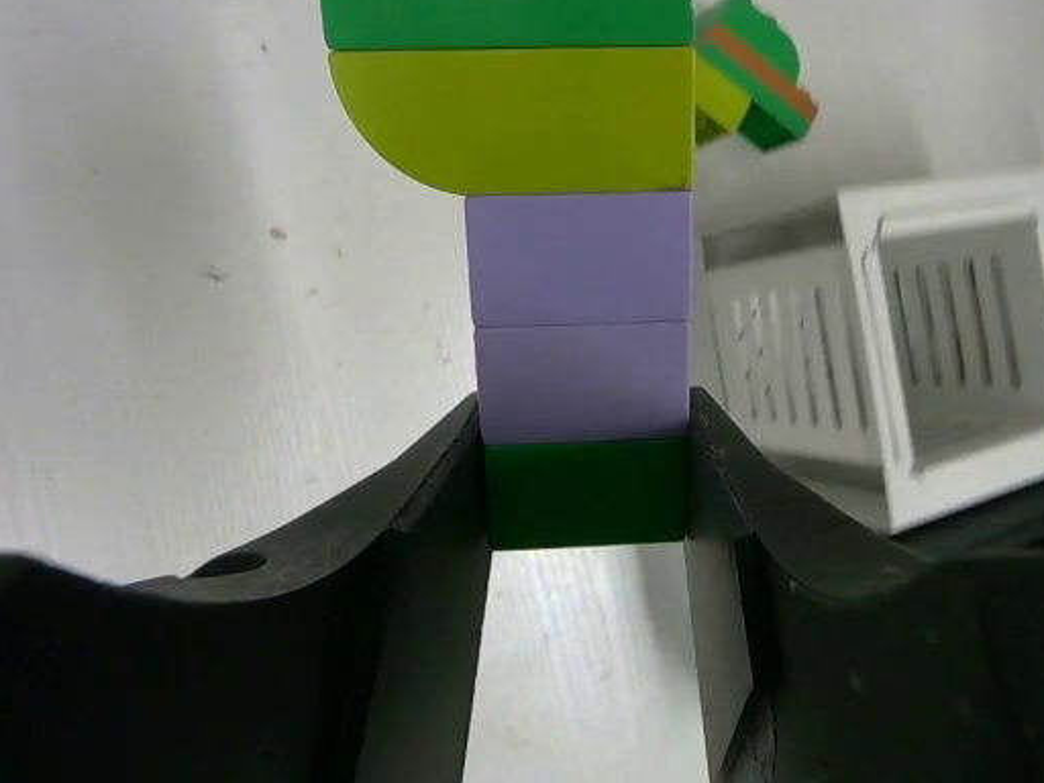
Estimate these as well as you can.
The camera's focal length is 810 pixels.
grip width for the lavender brick at <555, 257>: 2 cm
the lavender brick at <555, 257> size along longest axis: 3 cm
camera-to-lavender brick at <555, 257> distance: 11 cm
depth at the green plastic brick at <612, 492>: 13 cm
